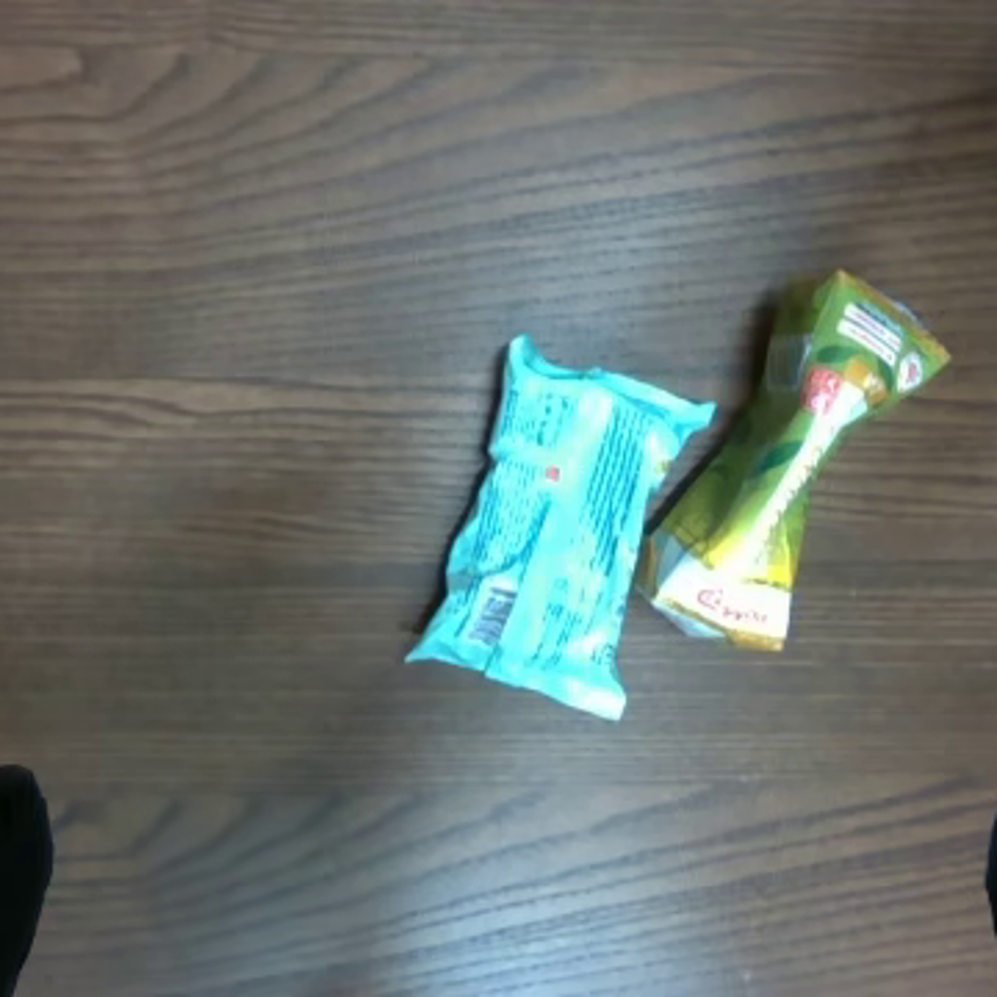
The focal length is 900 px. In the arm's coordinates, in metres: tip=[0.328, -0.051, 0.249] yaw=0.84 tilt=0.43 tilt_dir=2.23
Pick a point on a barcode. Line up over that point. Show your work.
Barcode: pixel (491, 621)
Spot straight below the gripper: (444, 570)
Gap right in the image ~ 0.017 m
Gap up in the image ~ -0.018 m
Image right, in the arm's axes = (cos(yaw), sin(yaw)) = (cos(0.84), sin(0.84)) = (0.667, 0.745)
Image up, in the arm's axes = (-sin(yaw), cos(yaw)) = (-0.745, 0.667)
Move = gap right * image right + gap up * image up = 0.017 * (0.667, 0.745) + (-0.018) * (-0.745, 0.667) = (0.025, 0.001) m
New position = tip + move = (0.328, -0.051) + (0.025, 0.001) = (0.353, -0.050) m
Length of the move = sqrt(0.025**2 + 0.001**2) = 0.025 m
Lined up to begin with (within 0.02 m)? 0.025 >= 0.02, so no
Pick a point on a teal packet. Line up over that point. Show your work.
Teal packet: pixel (591, 433)
Spot straight below the gripper: (444, 570)
Gap right in the image ~ 0.052 m
Gap up in the image ~ 0.051 m
Image right, in the arm's axes = (cos(yaw), sin(yaw)) = (cos(0.84), sin(0.84)) = (0.667, 0.745)
Image up, in the arm's axes = (-sin(yaw), cos(yaw)) = (-0.745, 0.667)
Move = gap right * image right + gap up * image up = 0.052 * (0.667, 0.745) + 0.051 * (-0.745, 0.667) = (-0.003, 0.073) m
New position = tip + move = (0.328, -0.051) + (-0.003, 0.073) = (0.325, 0.022) m
Length of the move = sqrt((-0.003)**2 + 0.073**2) = 0.073 m
Lined up to begin with (within 0.02 m)? 0.073 >= 0.02, so no
